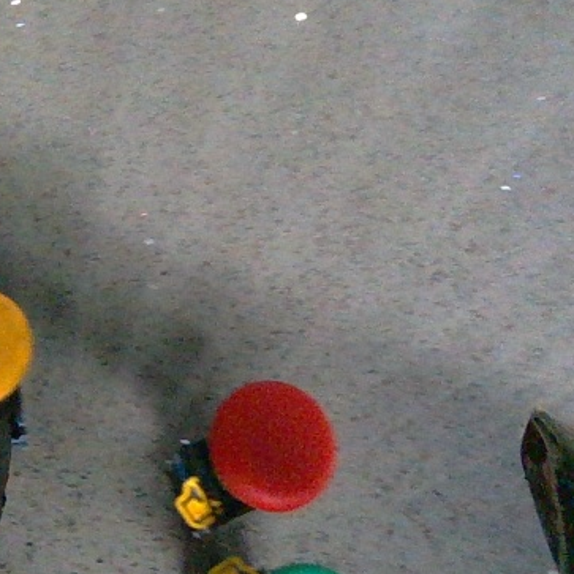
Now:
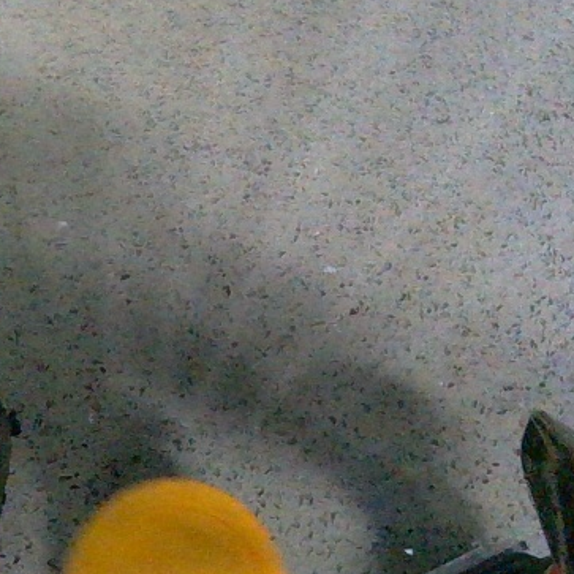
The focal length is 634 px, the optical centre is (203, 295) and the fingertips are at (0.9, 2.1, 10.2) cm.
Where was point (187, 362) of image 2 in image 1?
[30, 304]
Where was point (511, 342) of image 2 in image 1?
[282, 300]
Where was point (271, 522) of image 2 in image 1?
[82, 418]
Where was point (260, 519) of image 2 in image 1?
[74, 416]
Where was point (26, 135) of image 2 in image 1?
out of view
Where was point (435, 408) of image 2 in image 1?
[218, 344]
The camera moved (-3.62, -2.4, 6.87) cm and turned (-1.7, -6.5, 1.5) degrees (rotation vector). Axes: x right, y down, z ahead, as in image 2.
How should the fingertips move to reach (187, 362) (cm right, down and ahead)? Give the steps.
Match in image 1: (30, 304)
Lens distortion: small
With the camera's turn undone = (30, 304) rotated by (1.7, 6.5, -1.5) degrees = (105, 289)
Shift in x = 105 - 187 = -82 px
Pixels from centre = 105 - 203 = -98 px
Depth = (focal length · move right - pixels from centre · move ahead) / shift = (634 · (-3.62) - (-98) · 6.87) / (-82) = (-2295.08 - (-673.26)) / (-82) = -1621.82 / (-82) = 19.8 cm
Right of the camera = (x - centre x) · depth / focal length = (187 - 203) · 19.8 / 634 = -0.5 cm
Down from the camera = (y - centre y) · depth / focal length = (362 - 295) · 19.8 / 634 = 2.1 cm
From the fingertips = (right, down, depth) - fingertips = (-0.5, 2.1, 19.8) - (0.9, 2.1, 10.2) = (-1.4, 0.0, 9.6) cm
Would the fingertips close on that exact spot? no
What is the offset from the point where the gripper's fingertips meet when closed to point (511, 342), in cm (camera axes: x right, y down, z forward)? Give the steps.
Match in image 1: (282, 300)
Lens distortion: small
With the camera's turn undone = (282, 300) rotated by (1.7, 6.5, -1.5) degrees = (356, 278)
Shift in x = 356 - 511 = -155 px
Pixels from centre = 356 - 203 = 153 px
Depth = (focal length · move right - pixels from centre · move ahead) / shift = (634 · (-3.62) - 153 · 6.87) / (-155) = (-2295.08 - 1051.11) / (-155) = -3346.19 / (-155) = 21.6 cm
Right of the camera = (x - centre x) · depth / focal length = (511 - 203) · 21.6 / 634 = 10.5 cm
Down from the camera = (y - centre y) · depth / focal length = (342 - 295) · 21.6 / 634 = 1.6 cm
From the fingertips = (right, down, depth) - fingertips = (10.5, 1.6, 21.6) - (0.9, 2.1, 10.2) = (9.6, -0.5, 11.4) cm
Would the fingertips close on that exact spot? no
